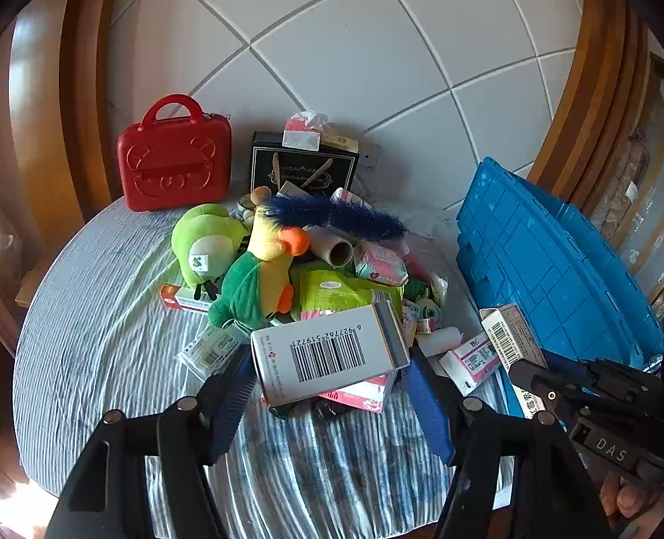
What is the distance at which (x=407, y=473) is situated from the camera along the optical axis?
1.016 feet

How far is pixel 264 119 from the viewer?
2.247ft

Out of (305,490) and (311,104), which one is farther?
(311,104)

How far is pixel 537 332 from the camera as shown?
0.345 metres

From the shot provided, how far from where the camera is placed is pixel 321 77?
0.618m

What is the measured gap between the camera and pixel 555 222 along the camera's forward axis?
347 mm

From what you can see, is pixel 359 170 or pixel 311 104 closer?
pixel 311 104

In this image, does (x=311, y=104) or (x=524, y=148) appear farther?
(x=524, y=148)

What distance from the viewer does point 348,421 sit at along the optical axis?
0.361 m

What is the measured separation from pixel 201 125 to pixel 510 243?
0.715m

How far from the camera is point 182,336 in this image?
0.401 meters

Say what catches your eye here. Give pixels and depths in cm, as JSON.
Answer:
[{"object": "white barcode box", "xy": [328, 355], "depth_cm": 10.0}, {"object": "red case", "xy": [175, 160], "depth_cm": 53.6}, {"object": "table", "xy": [98, 317], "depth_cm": 36.9}]

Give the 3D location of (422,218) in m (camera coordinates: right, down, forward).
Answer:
(0.304, -0.173, 0.868)

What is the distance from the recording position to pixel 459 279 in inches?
25.80

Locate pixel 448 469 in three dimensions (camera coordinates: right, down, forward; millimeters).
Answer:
(190, 317, 317)

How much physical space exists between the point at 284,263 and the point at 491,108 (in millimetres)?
872

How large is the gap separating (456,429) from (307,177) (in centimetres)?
69.6

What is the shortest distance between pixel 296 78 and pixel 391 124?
0.318m
